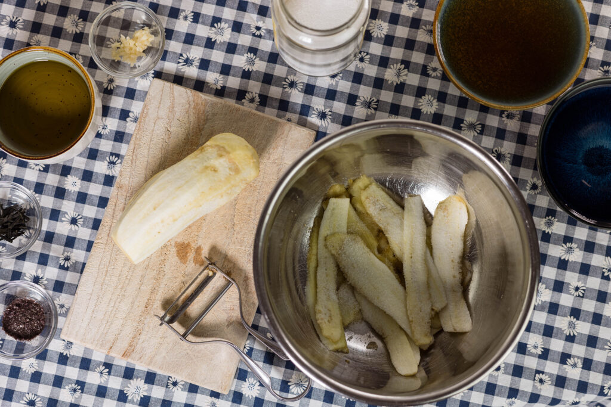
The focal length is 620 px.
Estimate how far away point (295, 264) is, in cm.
52.1
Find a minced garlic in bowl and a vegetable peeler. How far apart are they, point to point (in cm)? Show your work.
Minced garlic in bowl: at (132, 46), depth ≈ 54.1 cm
Vegetable peeler: at (243, 356), depth ≈ 51.8 cm
Difference across the image ≈ 28.1 cm
Depth difference = 54.1 - 51.8 = 2.3 cm
Distance = sqrt(difference across the image^2 + depth difference^2) = sqrt(28.1^2 + 2.3^2) = 28.2 cm
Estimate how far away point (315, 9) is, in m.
0.482
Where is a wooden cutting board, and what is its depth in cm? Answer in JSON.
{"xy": [181, 259], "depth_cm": 52.8}
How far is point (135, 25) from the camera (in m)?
0.547
